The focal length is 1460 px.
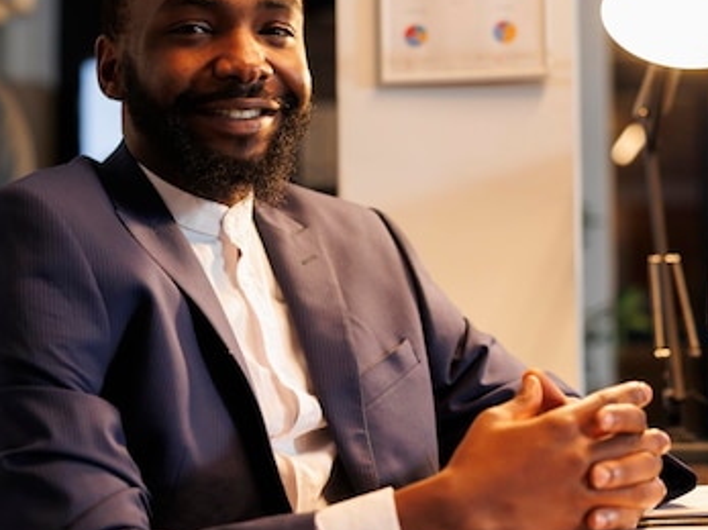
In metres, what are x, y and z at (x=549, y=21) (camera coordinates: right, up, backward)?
(0.36, 0.45, -2.70)

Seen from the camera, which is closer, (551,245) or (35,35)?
(551,245)

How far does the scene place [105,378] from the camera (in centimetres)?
126

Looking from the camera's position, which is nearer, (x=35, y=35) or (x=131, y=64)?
(x=131, y=64)

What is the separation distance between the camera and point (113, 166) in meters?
1.43

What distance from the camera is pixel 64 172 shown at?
4.43 feet

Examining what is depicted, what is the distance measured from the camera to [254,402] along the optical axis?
51.2 inches

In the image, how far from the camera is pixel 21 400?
45.1 inches

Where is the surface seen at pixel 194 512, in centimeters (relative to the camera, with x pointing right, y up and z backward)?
(-14, -22, -127)

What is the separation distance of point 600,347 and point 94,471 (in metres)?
4.63

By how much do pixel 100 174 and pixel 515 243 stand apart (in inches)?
54.6

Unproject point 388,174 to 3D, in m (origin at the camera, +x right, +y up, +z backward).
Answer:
(0.06, 0.17, -2.70)

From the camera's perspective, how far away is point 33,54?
6.62 meters

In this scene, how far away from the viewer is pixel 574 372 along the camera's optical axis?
2673 millimetres

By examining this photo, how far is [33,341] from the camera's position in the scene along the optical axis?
1.18 meters

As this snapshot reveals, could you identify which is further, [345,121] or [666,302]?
[345,121]

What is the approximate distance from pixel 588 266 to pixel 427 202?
10.1ft

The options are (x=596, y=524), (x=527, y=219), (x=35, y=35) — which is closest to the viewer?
(x=596, y=524)

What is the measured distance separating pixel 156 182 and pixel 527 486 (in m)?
0.54

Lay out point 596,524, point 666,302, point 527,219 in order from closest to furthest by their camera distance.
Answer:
point 596,524
point 666,302
point 527,219

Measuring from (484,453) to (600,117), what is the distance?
181 inches

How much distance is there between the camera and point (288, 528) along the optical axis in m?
1.07

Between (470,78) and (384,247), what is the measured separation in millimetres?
1153
